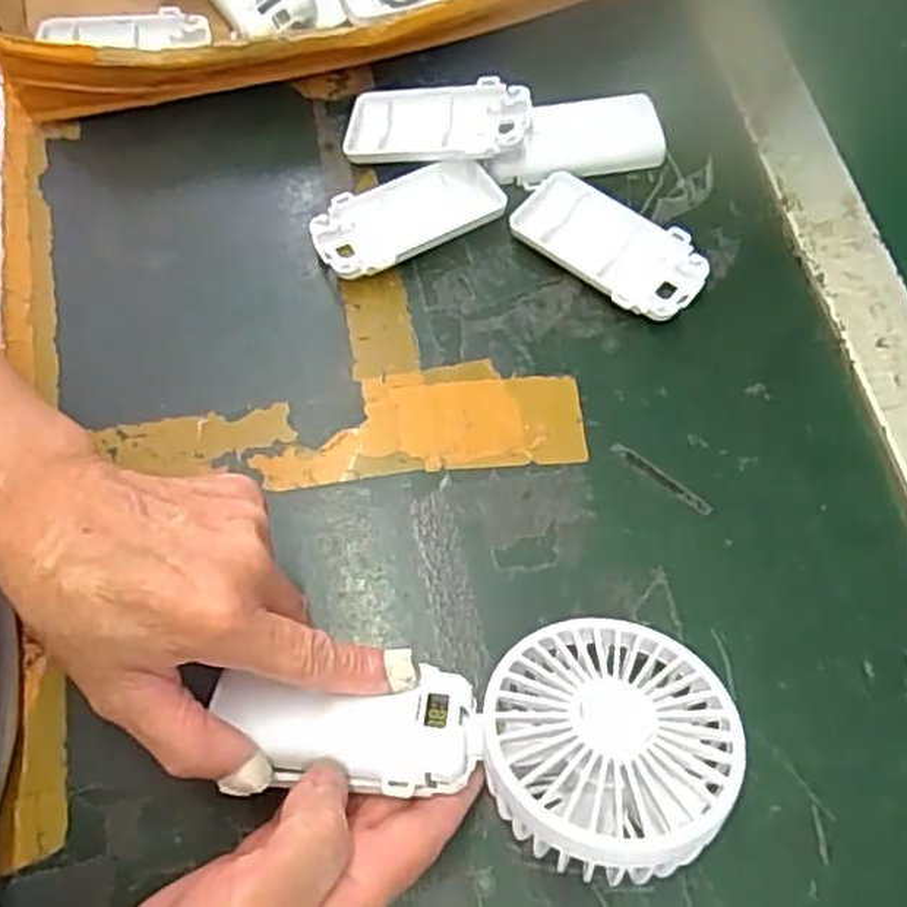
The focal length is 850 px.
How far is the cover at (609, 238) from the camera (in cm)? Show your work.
Opposite edges: (533, 190), (695, 298)
True size ≈ 9.7 cm
Size in the image = √((695 - 533)² + (298 - 190)²) = 195 px
Depth = focal length × true size / size in the image = 850 × 9.7 / 195 = 42.3 cm
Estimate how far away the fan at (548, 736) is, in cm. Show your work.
Opposite edges: (223, 672), (726, 820)
True size ≈ 18.5 cm
Size in the image = √((726 - 223)² + (820 - 672)²) = 524 px
Depth = focal length × true size / size in the image = 850 × 18.5 / 524 = 30.0 cm
